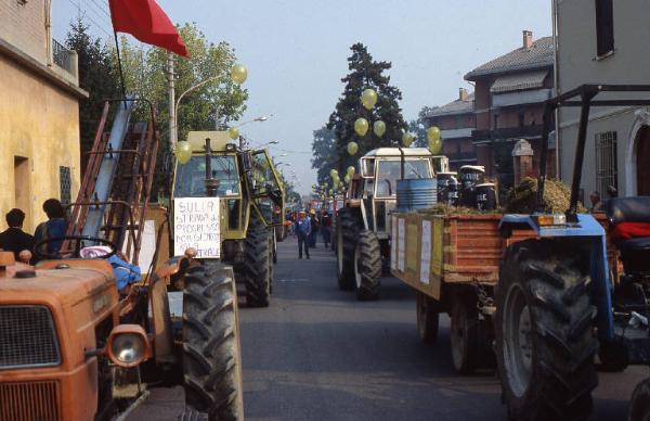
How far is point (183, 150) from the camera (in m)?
16.109
